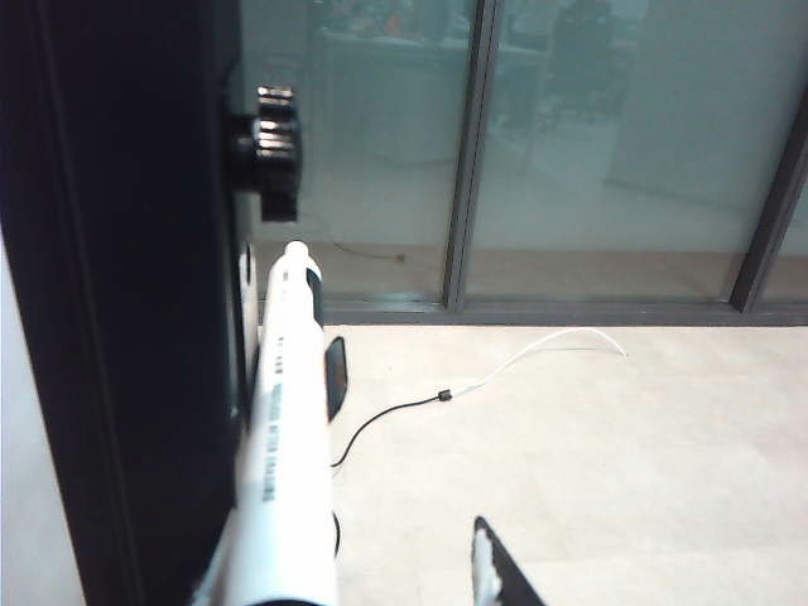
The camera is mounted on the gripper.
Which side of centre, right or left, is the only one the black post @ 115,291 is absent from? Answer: Right
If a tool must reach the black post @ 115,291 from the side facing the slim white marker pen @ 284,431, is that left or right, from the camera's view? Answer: Right
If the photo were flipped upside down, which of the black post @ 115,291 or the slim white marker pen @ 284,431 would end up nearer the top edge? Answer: The slim white marker pen
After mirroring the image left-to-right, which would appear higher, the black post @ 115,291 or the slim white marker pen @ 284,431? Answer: The black post
